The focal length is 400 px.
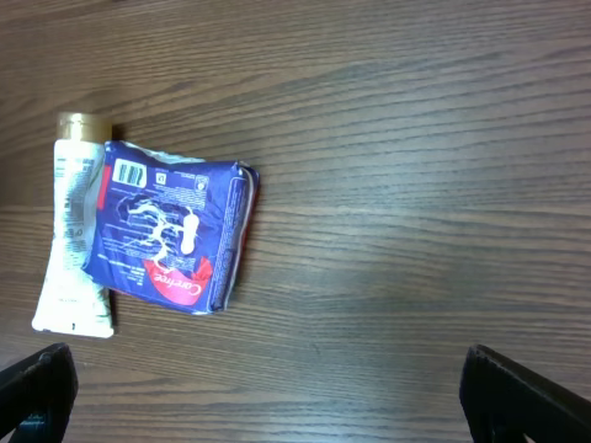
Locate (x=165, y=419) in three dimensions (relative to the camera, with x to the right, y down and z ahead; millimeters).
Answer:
(-125, 190, 375)

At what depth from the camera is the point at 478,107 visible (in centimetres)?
32.1

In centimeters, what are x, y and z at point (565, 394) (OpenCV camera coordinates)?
(4.6, 3.0, 7.2)

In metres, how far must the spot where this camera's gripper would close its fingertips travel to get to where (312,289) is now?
0.254

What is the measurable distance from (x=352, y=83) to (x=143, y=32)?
0.217 meters

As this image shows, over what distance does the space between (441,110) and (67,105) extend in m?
0.369

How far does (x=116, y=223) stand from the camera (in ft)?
1.063

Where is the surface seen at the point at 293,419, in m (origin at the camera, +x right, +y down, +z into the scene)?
(-0.002, 0.172, 0.348)

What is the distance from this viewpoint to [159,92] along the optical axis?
381mm

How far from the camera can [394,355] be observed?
331 millimetres

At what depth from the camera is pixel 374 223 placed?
33.7 centimetres

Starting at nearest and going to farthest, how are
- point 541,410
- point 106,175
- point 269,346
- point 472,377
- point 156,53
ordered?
1. point 541,410
2. point 472,377
3. point 106,175
4. point 269,346
5. point 156,53

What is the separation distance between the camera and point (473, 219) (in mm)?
321

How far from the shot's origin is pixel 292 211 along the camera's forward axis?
0.352 meters

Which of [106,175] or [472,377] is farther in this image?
[106,175]

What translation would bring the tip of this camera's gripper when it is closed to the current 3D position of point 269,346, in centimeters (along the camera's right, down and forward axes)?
(-1.7, 7.6, 25.9)

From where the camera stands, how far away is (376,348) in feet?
1.097

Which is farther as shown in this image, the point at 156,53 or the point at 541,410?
the point at 156,53

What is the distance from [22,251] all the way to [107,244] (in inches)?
6.50

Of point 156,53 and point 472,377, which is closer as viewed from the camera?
point 472,377

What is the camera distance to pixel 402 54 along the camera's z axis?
0.334 meters

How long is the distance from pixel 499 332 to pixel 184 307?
0.245 metres

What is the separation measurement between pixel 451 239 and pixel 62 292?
0.348 metres

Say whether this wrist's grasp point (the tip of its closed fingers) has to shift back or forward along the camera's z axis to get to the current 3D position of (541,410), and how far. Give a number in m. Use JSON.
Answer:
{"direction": "back", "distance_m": 0.023}

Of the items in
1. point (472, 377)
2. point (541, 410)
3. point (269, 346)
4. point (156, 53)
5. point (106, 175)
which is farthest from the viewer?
point (156, 53)

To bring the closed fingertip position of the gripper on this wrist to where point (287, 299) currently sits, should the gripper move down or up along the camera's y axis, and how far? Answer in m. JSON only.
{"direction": "down", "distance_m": 0.034}

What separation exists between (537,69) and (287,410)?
1.116 ft
